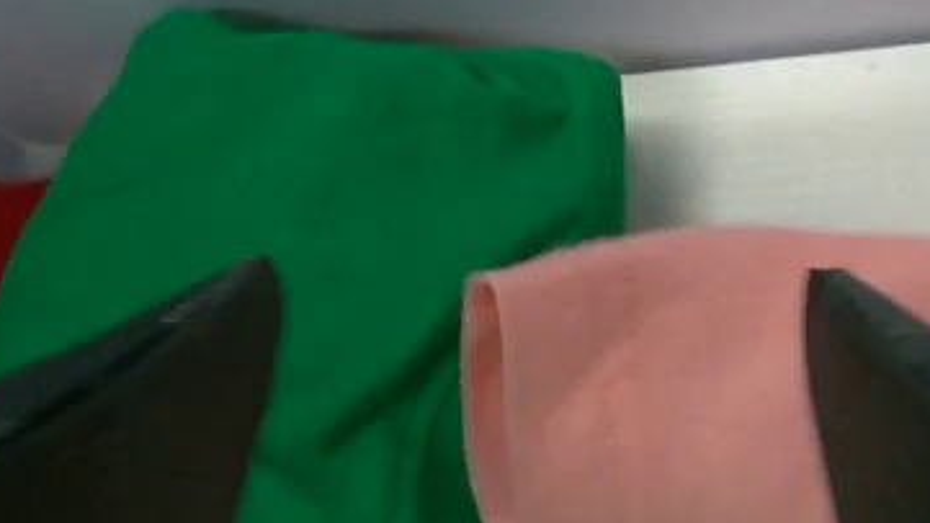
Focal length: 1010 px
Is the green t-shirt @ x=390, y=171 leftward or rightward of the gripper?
Left, that's it.

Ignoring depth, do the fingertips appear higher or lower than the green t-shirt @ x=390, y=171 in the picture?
In the picture, the fingertips appear lower than the green t-shirt @ x=390, y=171.

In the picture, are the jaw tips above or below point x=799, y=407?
In the picture, the jaw tips are above point x=799, y=407.

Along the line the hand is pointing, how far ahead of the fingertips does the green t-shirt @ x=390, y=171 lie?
That'd be 7.3cm.

